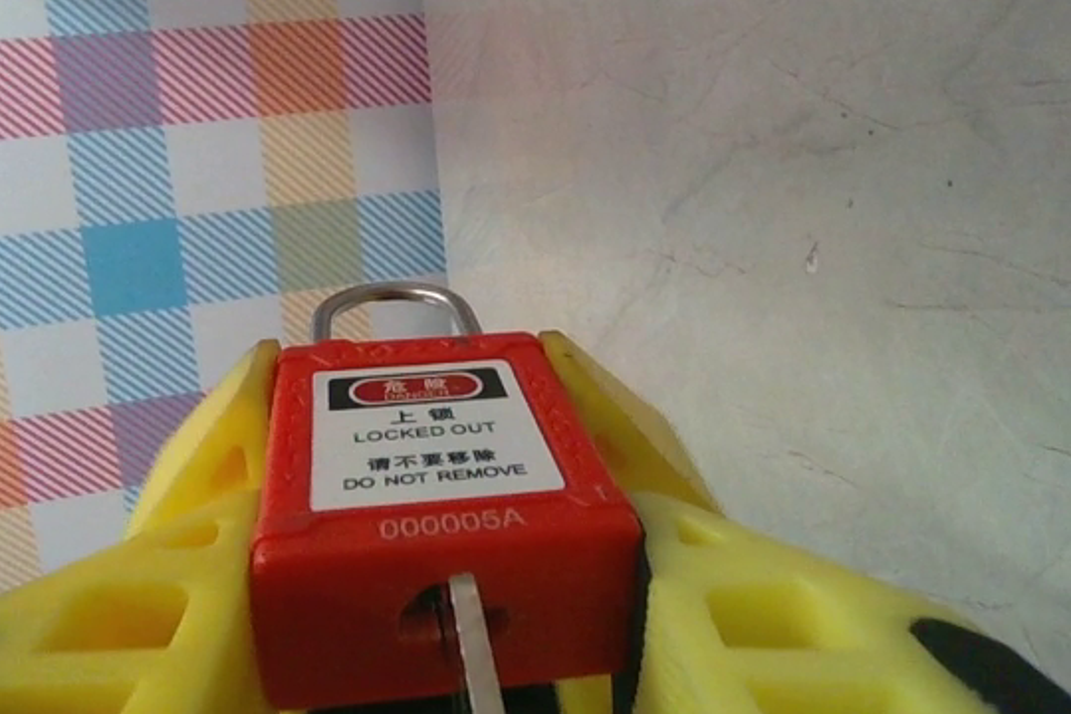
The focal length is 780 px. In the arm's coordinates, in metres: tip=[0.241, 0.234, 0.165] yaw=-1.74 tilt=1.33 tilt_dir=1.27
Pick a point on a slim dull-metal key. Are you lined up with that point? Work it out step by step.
Slim dull-metal key: pixel (473, 655)
Going straight down, the gripper lands at: (685, 497)
Gap right in the picture ≈ 0.022 m, ignoring height (the point only appears left of the landing spot because of the viewpoint)
Gap up in the picture ≈ 0.006 m, ignoring height (the point only appears below the landing spot because of the viewpoint)
Picture right, in the arm's axes = (cos(yaw), sin(yaw)) = (cos(-1.74), sin(-1.74)) = (-0.168, -0.986)
Picture up, in the arm's axes = (-sin(yaw), cos(yaw)) = (0.986, -0.168)
Move = gap right · picture right + gap up · picture up = 0.022 · (-0.168, -0.986) + 0.006 · (0.986, -0.168) = (0.002, -0.023) m
Target = tip + move = (0.241, 0.234) + (0.002, -0.023) = (0.243, 0.211) m
Length of the move = √(0.002² + (-0.023)²) = 0.023 m
Lined up (within 0.02 m)? 0.023 ≥ 0.02, so no
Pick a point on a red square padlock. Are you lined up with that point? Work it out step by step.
Red square padlock: pixel (437, 453)
Going straight down, the gripper lands at: (685, 497)
Gap right in the picture ≈ 0.003 m
Gap up in the picture ≈ 0.015 m
Picture right, in the arm's axes = (cos(yaw), sin(yaw)) = (cos(-1.74), sin(-1.74)) = (-0.168, -0.986)
Picture up, in the arm's axes = (-sin(yaw), cos(yaw)) = (0.986, -0.168)
Move = gap right · picture right + gap up · picture up = 0.003 · (-0.168, -0.986) + 0.015 · (0.986, -0.168) = (0.014, -0.005) m
Target = tip + move = (0.241, 0.234) + (0.014, -0.005) = (0.255, 0.229) m
Length of the move = √(0.014² + (-0.005)²) = 0.015 m
Lined up (within 0.02 m)? 0.015 < 0.02, so yes
